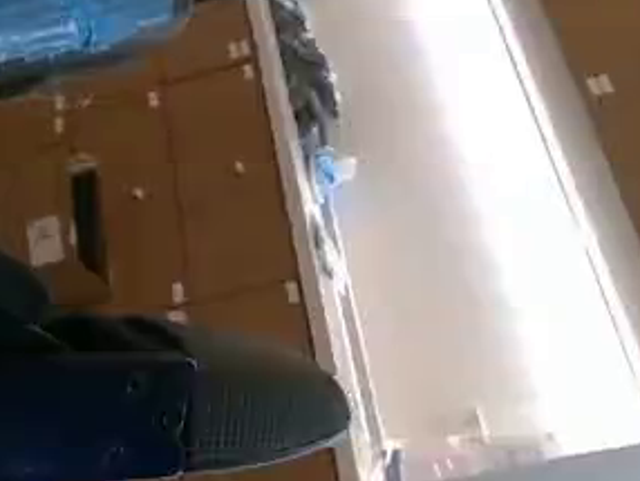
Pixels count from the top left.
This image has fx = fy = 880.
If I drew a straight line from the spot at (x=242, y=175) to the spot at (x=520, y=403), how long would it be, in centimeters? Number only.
85.1
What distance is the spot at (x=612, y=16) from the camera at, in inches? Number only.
83.4
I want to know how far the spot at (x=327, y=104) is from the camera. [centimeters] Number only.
255.2
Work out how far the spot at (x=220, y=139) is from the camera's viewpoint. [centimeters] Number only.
219.8
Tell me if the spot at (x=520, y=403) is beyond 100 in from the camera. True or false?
False.
